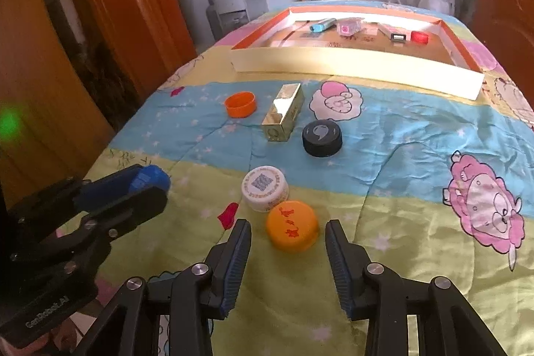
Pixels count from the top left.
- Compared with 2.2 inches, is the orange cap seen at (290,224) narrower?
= yes
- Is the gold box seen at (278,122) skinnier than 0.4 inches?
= no
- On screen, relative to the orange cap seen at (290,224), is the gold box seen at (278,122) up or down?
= up
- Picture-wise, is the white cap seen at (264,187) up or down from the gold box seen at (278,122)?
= down
